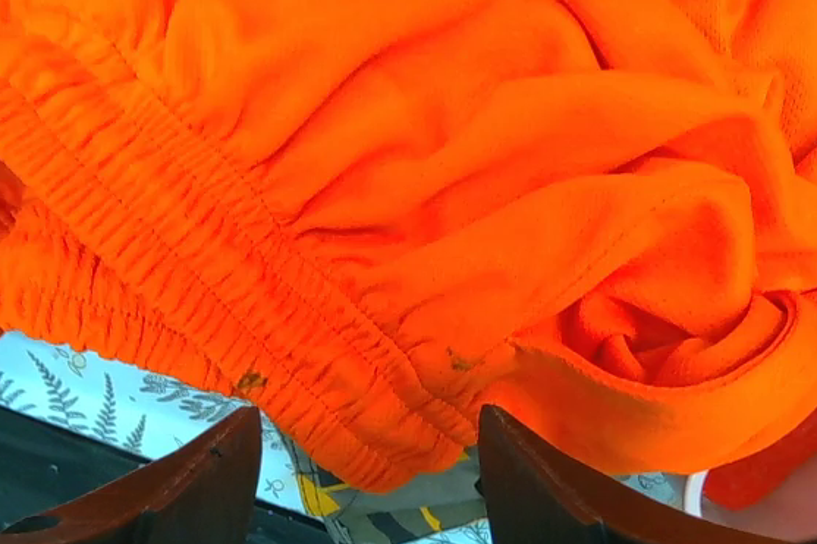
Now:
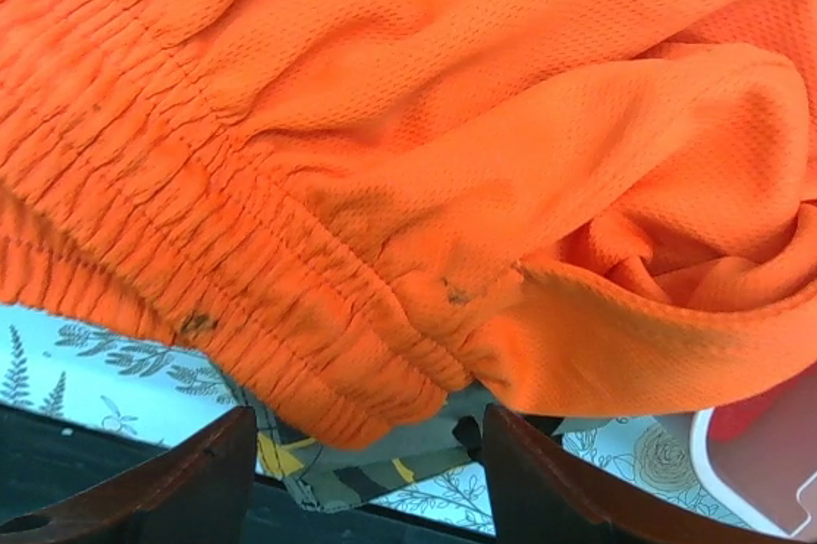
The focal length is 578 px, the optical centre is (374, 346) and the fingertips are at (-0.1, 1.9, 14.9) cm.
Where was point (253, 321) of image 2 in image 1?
[295, 380]
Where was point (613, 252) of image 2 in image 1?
[600, 330]
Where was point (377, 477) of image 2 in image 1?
[406, 523]
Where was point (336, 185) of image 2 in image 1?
[365, 272]
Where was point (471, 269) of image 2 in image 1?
[471, 342]
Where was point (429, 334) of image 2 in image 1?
[438, 395]
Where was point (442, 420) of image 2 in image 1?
[463, 473]
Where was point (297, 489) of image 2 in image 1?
[335, 530]
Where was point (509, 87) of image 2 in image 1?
[507, 195]
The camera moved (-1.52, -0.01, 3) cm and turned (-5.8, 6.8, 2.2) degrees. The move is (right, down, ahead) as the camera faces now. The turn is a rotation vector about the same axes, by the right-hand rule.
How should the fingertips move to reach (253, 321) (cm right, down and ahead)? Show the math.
Same point in image 1: (295, 380)
Lens distortion: small
Without the rotation = (295, 380) rotated by (5.8, -6.8, -2.2) degrees = (224, 326)
Parallax in x = 224 − 253 = -29 px
Pixels from centre = 224 − 374 = -150 px
Depth = (focal length × move right − pixels from centre × move ahead) ÷ parallax = (578 × (-1.52) − (-150) × 3) ÷ (-29) = (-878.56 − (-450)) ÷ (-29) = -428.56 ÷ (-29) = 14.8 cm
Right of the camera = (x − centre x) × depth ÷ focal length = (253 − 374) × 14.8 ÷ 578 = -3.1 cm
Down from the camera = (y − centre y) × depth ÷ focal length = (321 − 346) × 14.8 ÷ 578 = -0.6 cm
From the fingertips = (right, down, depth) − fingertips = (-3.1, -0.6, 14.8) − (-0.1, 1.9, 14.9) = (-3.0, -2.5, -0.1) cm
Between the fingers? no
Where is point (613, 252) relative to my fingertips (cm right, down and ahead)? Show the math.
Same point in image 1: (600, 330)
Lens distortion: small
Without the rotation = (600, 330) rotated by (5.8, -6.8, -2.2) degrees = (524, 266)
Parallax in x = 524 − 613 = -89 px
Pixels from centre = 524 − 374 = 150 px
Depth = (focal length × move right − pixels from centre × move ahead) ÷ parallax = (578 × (-1.52) − 150 × 3) ÷ (-89) = (-878.56 − 450) ÷ (-89) = -1328.56 ÷ (-89) = 14.9 cm
Right of the camera = (x − centre x) × depth ÷ focal length = (613 − 374) × 14.9 ÷ 578 = 6.2 cm
Down from the camera = (y − centre y) × depth ÷ focal length = (252 − 346) × 14.9 ÷ 578 = -2.4 cm
From the fingertips = (right, down, depth) − fingertips = (6.2, -2.4, 14.9) − (-0.1, 1.9, 14.9) = (6.3, -4.3, 0.0) cm
Between the fingers? no
